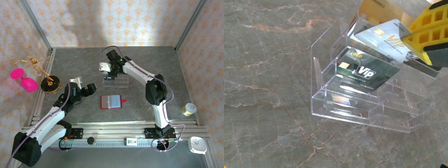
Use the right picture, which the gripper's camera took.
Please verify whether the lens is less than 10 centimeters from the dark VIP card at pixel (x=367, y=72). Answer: no
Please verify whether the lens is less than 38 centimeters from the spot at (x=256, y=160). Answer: yes
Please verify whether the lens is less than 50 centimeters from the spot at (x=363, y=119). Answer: yes
